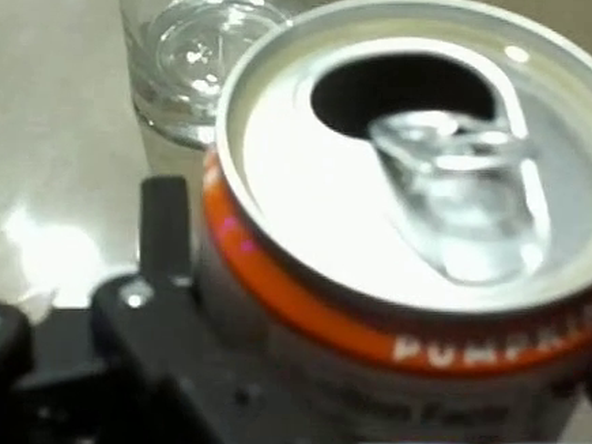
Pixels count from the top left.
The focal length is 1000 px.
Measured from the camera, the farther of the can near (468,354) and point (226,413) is the can near (468,354).
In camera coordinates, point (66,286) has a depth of 268 mm.
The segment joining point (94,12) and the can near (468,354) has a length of 252 mm.
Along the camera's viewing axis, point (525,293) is 120 mm out.
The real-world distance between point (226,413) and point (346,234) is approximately 40 mm.
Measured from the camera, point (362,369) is 123 mm away.
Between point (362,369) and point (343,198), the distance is 22 mm.
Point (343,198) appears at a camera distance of 131 mm.
